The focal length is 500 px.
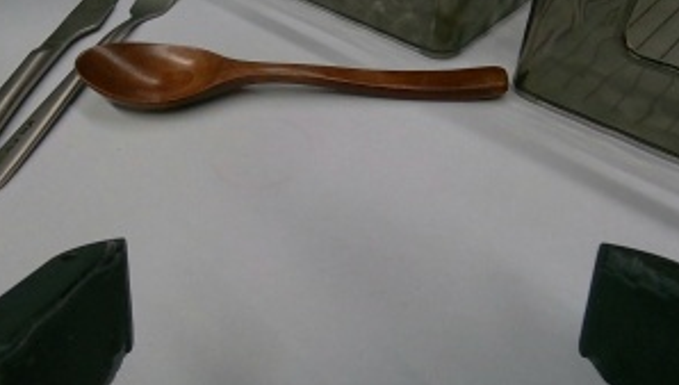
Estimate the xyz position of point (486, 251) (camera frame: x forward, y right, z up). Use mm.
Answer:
(157, 46, -19)

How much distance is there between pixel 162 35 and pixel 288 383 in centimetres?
20.0

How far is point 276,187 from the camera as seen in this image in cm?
17.9

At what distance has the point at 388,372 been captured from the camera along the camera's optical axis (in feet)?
0.430

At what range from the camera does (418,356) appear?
0.440 ft

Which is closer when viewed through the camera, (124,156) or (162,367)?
(162,367)

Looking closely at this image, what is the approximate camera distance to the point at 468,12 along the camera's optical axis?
0.722 ft

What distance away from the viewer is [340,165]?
186mm

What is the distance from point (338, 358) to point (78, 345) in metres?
0.083

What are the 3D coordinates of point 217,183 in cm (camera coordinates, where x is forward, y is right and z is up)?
(18.2, -4.5, 0.3)

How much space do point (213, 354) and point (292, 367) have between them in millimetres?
23

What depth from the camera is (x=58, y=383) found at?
0.058m

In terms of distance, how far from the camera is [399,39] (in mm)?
239

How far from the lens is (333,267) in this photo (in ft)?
0.509

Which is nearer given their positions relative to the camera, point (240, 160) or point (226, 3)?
point (240, 160)

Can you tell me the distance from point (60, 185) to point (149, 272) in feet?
0.202

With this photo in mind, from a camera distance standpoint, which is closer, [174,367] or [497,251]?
[174,367]
